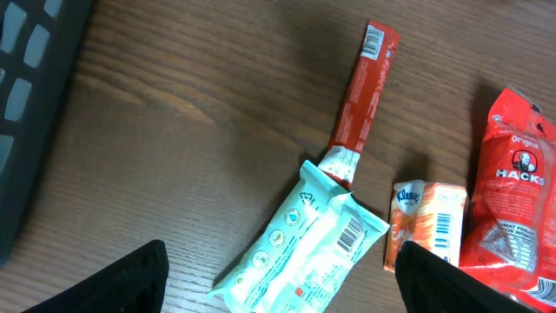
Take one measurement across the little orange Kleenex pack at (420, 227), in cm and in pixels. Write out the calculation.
Actual size ≈ 5.1 cm
Edges: (390, 224), (461, 232)
Size in the image = sqrt((461 - 390)^2 + (232 - 224)^2) = 71 px
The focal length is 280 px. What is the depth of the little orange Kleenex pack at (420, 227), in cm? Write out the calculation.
Distance = focal length * actual size / size in the image = 280 * 5.1 / 71 = 20.1 cm
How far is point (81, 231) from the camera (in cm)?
21.8
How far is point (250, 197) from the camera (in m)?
0.232
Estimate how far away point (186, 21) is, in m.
0.242
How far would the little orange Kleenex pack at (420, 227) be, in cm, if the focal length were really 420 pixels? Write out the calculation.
Distance = focal length * actual size / size in the image = 420 * 5.1 / 71 = 30.2 cm
